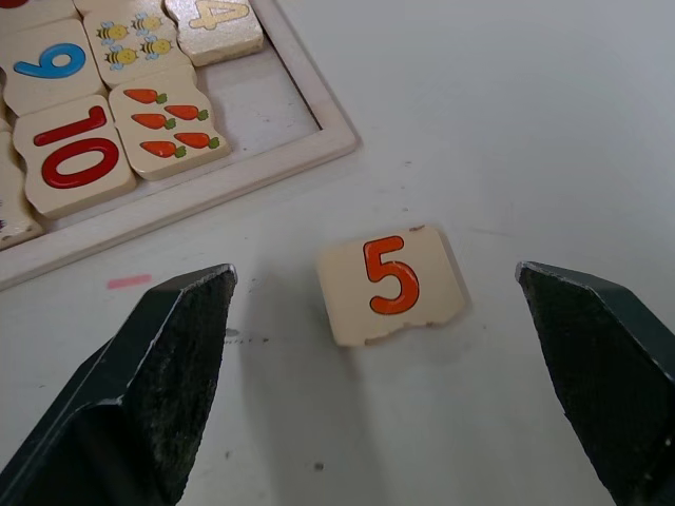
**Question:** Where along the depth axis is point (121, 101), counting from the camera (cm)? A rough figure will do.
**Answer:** 13

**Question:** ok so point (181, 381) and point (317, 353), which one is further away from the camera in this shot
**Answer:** point (317, 353)

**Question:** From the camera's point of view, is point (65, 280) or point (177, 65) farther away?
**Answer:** point (177, 65)

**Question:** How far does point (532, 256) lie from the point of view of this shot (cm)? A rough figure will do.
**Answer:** 12

